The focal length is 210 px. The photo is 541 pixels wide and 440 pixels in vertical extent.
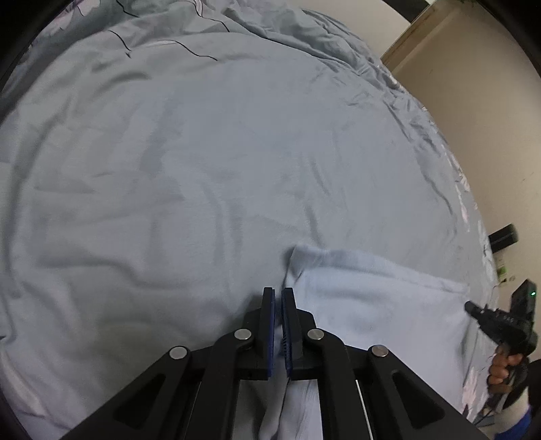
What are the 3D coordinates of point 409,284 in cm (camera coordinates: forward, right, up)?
(17.5, 13.8, -4.8)

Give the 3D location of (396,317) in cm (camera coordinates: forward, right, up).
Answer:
(15.8, 11.4, -7.4)

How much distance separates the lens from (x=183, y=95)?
0.539 ft

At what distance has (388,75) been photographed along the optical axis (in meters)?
0.494

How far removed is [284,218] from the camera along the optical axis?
15.7cm

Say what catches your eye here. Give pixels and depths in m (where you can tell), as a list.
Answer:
- cream wall [473, 118]
- light blue garment [378, 304]: 0.152 m
- grey-blue duvet [202, 169]: 0.145 m

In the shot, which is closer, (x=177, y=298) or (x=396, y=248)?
(x=177, y=298)

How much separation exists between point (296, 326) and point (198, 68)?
288 mm

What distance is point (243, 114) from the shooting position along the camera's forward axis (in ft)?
0.609

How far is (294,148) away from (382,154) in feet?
0.582

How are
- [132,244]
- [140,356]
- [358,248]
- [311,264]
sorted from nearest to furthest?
[140,356] → [132,244] → [311,264] → [358,248]

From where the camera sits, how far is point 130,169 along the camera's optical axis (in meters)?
0.122

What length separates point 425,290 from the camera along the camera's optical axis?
0.606 ft

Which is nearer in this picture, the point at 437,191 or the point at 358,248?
the point at 358,248

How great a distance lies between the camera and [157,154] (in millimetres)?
134

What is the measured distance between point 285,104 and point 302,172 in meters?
0.115

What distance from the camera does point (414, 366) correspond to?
15.2 centimetres

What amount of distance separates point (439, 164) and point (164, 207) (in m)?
0.493
